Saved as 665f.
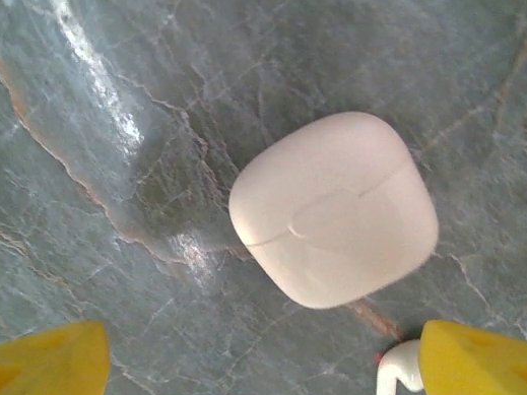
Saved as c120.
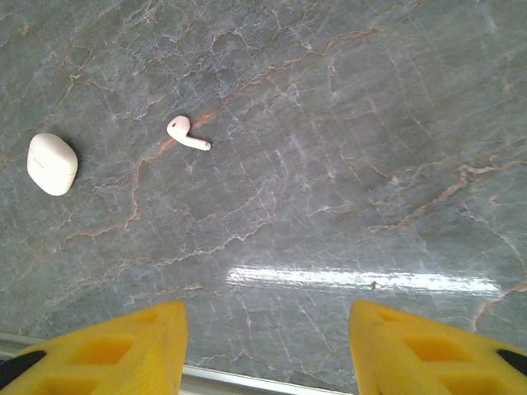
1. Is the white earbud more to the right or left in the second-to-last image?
Right.
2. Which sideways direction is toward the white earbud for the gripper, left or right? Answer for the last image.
Left.
